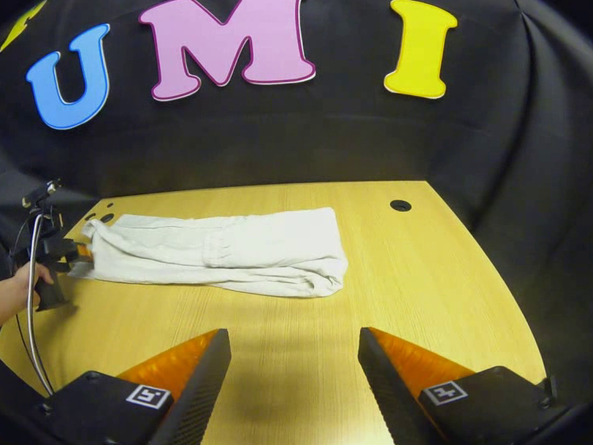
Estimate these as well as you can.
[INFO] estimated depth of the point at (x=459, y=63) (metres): 0.385
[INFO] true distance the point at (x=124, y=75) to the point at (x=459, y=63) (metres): 0.786
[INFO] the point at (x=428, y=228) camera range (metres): 0.512
